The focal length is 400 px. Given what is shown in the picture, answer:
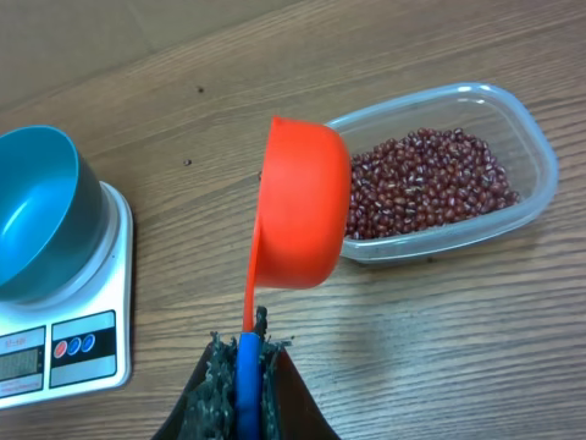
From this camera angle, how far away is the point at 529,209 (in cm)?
25.0

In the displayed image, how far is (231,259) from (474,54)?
31.3cm

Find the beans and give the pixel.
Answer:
[426,181]

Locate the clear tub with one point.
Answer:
[541, 159]

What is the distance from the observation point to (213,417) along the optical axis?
0.058 m

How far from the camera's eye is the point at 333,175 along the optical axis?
12.1cm

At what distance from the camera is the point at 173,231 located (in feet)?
1.278

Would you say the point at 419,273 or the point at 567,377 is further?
the point at 419,273

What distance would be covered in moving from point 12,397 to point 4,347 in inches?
1.88

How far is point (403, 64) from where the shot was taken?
422 millimetres

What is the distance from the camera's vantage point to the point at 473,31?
0.422 metres

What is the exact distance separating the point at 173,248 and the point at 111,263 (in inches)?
2.33

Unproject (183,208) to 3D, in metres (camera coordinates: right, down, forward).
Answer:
(-0.113, -0.012, 0.400)

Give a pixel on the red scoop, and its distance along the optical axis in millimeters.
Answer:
(297, 201), 117 millimeters

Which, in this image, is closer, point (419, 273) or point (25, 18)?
point (419, 273)

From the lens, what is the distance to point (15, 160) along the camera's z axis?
37.3cm

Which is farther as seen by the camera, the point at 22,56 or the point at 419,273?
the point at 22,56

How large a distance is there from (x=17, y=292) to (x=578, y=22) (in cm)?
55.4

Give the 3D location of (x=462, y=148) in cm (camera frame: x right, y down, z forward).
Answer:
(12.9, -5.5, 31.6)

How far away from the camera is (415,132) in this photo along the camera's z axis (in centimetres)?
32.2
